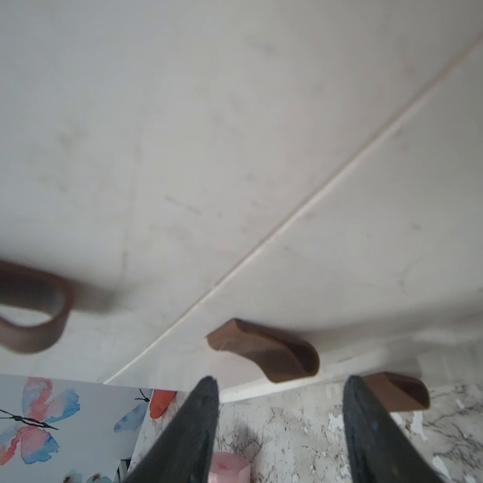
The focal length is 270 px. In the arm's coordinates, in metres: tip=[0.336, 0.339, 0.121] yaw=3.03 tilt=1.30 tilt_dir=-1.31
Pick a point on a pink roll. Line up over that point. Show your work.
Pink roll: at (228, 460)
Going straight down, the gripper lands at: (437, 420)
Error right in the image: about -0.197 m
Error up in the image: about -0.018 m
Image right, in the arm's axes = (cos(yaw), sin(yaw)) = (cos(3.03), sin(3.03)) = (-0.994, 0.111)
Image up, in the arm's axes = (-sin(yaw), cos(yaw)) = (-0.111, -0.994)
Move = error right * image right + error up * image up = -0.197 * (-0.994, 0.111) + (-0.018) * (-0.111, -0.994) = (0.198, -0.004) m
Target = tip + move = (0.336, 0.339) + (0.198, -0.004) = (0.534, 0.335) m
Length of the move = sqrt(0.198^2 + (-0.004)^2) = 0.198 m
Lined up already (within 0.02 m)? 0.198 >= 0.02, so no
